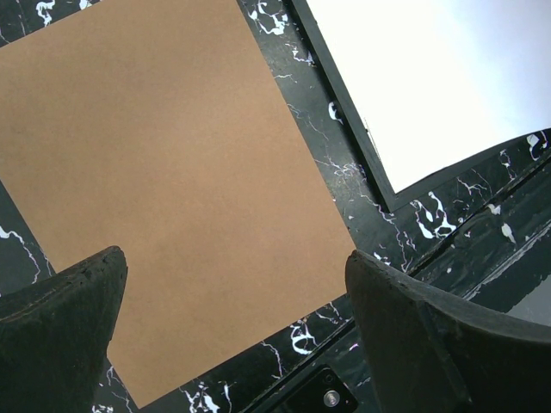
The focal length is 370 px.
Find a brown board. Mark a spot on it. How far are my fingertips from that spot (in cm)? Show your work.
Where the fingertips would meet: at (234, 254), depth: about 14.9 cm
Brown board: at (124, 109), depth: about 38.8 cm
Forward = object depth - fingertip depth = 38.8 - 14.9 = 23.9 cm
Right of the fingertips: about -11.9 cm
Down from the fingertips: about -12.3 cm
Straight-line distance = sqrt(forward^2 + right^2 + down^2) = sqrt(23.9^2 + (-11.9)^2 + (-12.3)^2) = 29.4 cm
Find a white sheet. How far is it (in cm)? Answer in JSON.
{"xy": [471, 73], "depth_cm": 43.6}
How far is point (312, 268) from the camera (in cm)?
42.8
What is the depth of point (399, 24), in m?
0.42
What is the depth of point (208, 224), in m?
0.41
